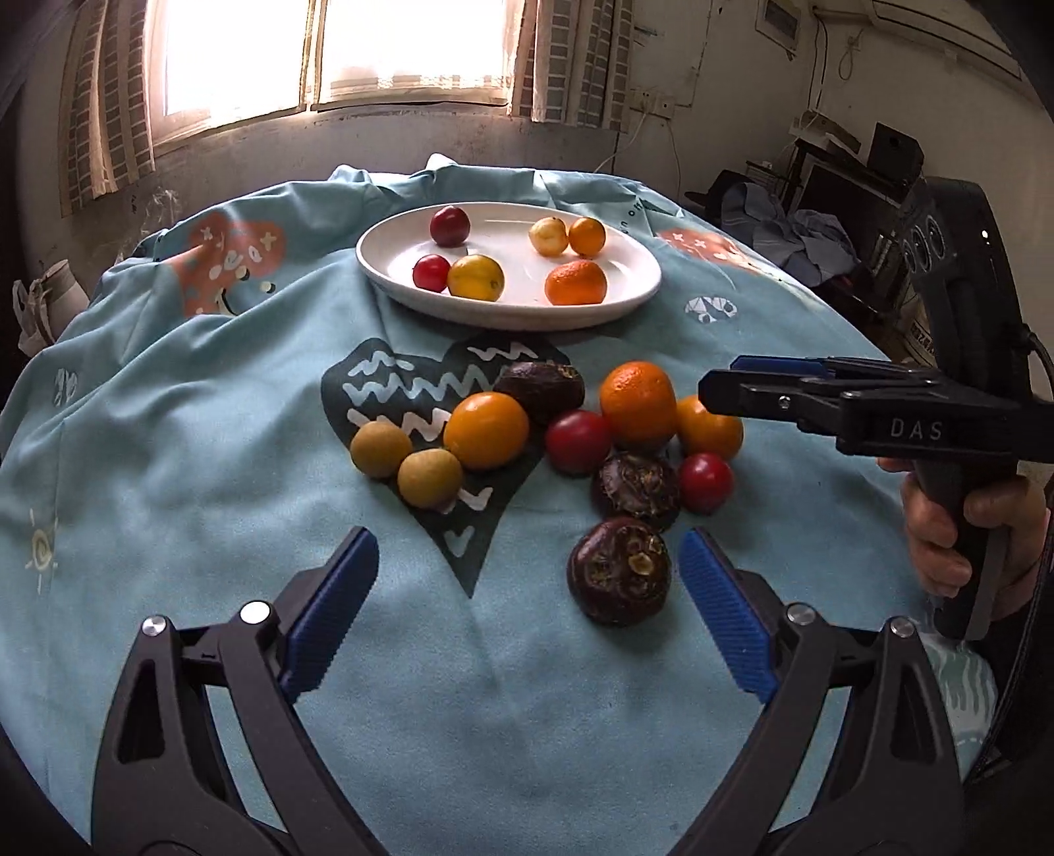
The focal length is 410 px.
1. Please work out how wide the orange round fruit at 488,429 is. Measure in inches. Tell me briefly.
1.5 inches, roughly.
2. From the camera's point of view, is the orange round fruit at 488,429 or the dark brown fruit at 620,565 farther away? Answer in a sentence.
The orange round fruit lies farther out.
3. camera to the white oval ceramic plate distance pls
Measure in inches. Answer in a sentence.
The white oval ceramic plate sits about 12.8 inches away.
